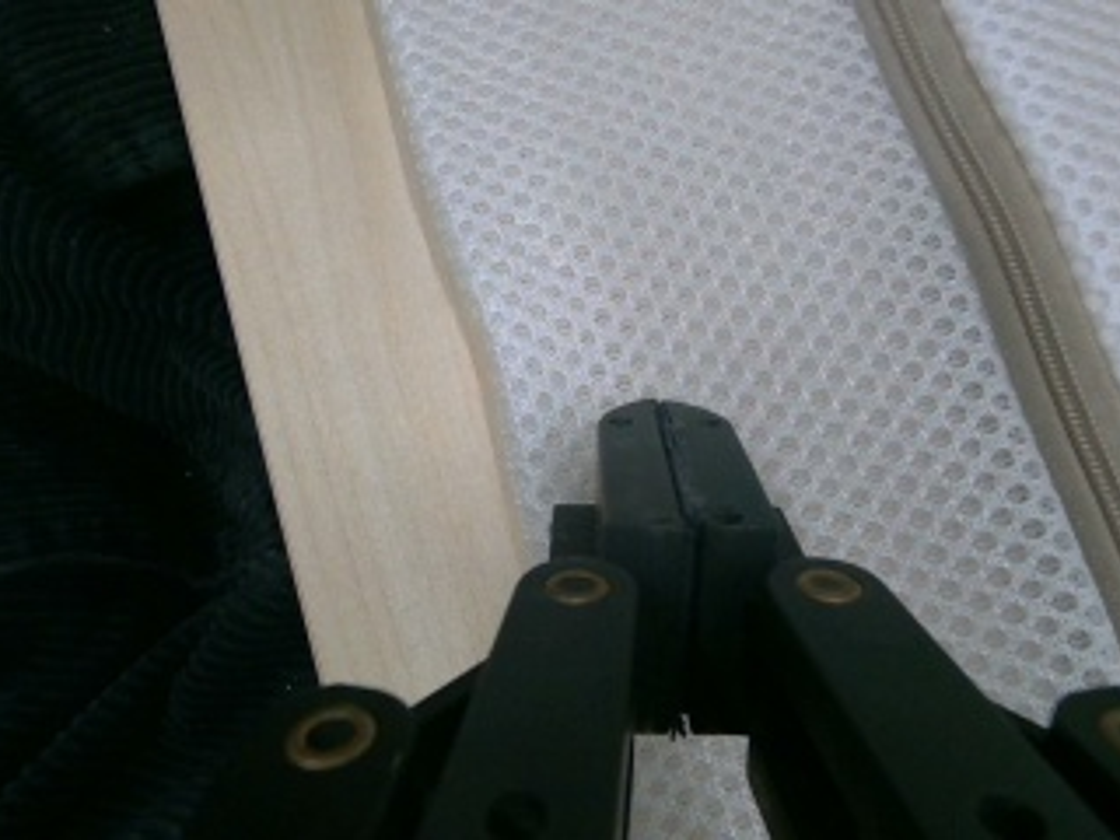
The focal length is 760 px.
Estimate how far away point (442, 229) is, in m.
0.123
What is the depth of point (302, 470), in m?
0.118
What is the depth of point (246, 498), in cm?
15.5
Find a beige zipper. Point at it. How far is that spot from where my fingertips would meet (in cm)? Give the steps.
Where the fingertips would meet: pixel (650, 464), depth: about 11.2 cm
Beige zipper: pixel (1037, 299), depth: about 11.2 cm
Ahead = object depth - fingertip depth = 11.2 - 11.2 = 0.0 cm
Right of the fingertips: about 5.7 cm
Down from the fingertips: about -2.4 cm
Distance = sqrt(ahead^2 + right^2 + down^2) = sqrt(0.0^2 + 5.7^2 + (-2.4)^2) = 6.2 cm
